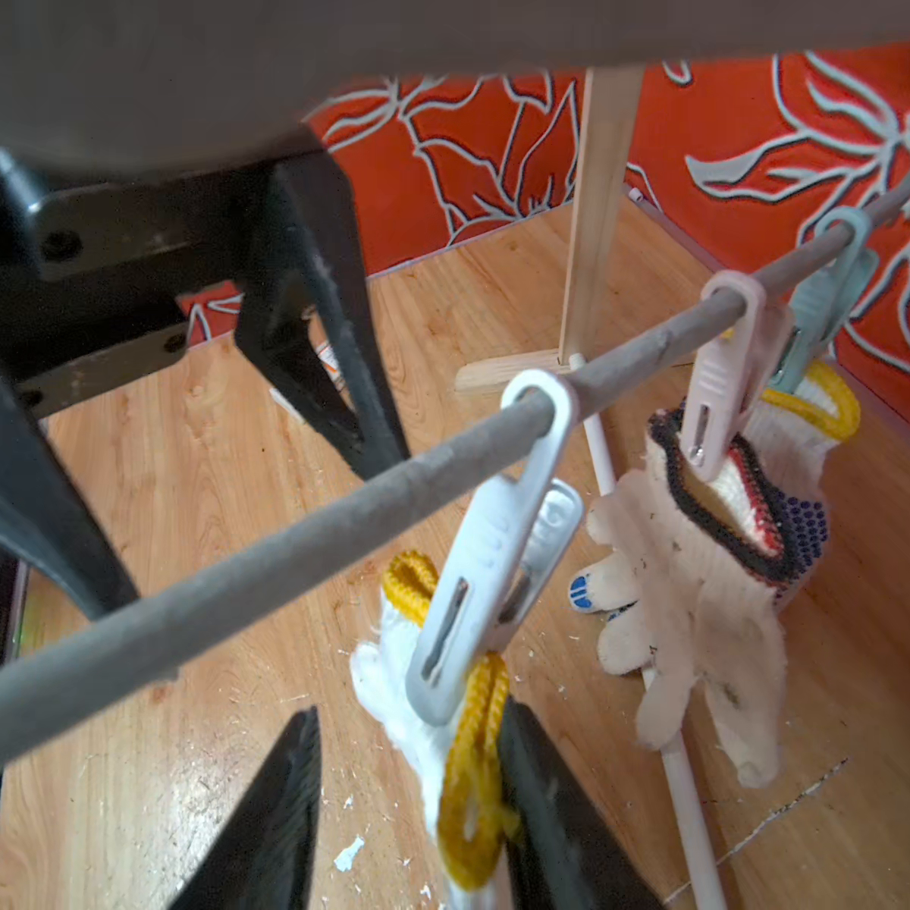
Question: Quick one: is the yellow cuff near column 472, row 756 leftward of the tool tip?
A: No
B: Yes
Answer: A

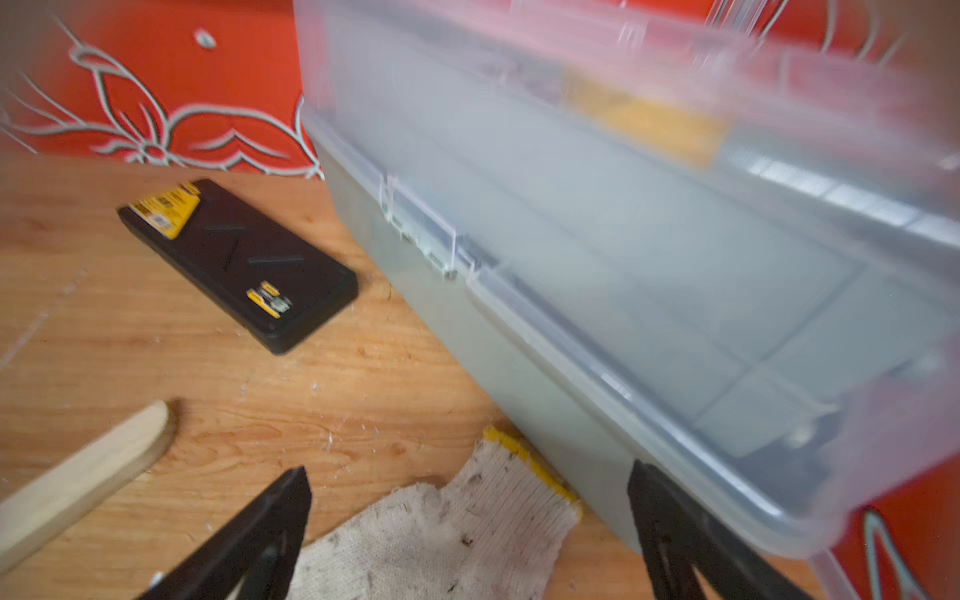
Question: Quick one: is the plain off-white knit glove near column 441, row 535 leftward of the tool tip?
A: No
B: Yes
Answer: B

